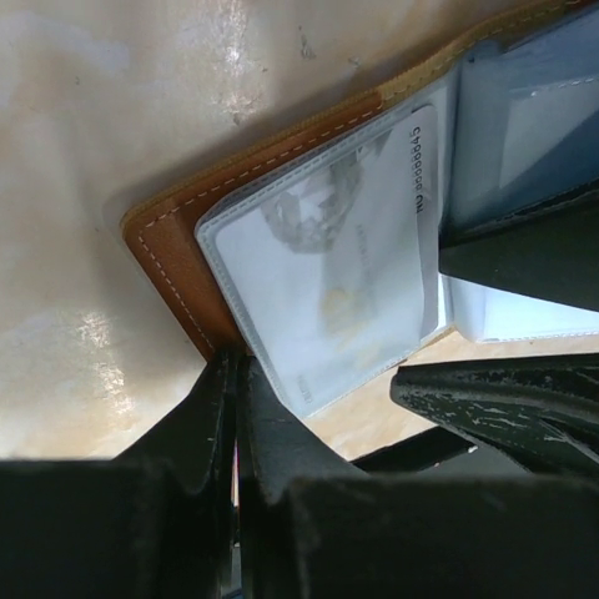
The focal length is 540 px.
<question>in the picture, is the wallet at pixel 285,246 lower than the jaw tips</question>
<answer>No.</answer>
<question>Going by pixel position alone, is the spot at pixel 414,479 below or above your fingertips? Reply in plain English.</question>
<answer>The spot at pixel 414,479 appears below the fingertips in the frame.</answer>
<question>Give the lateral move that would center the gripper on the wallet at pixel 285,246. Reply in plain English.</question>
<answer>Something like 0.011 meters to the right.</answer>
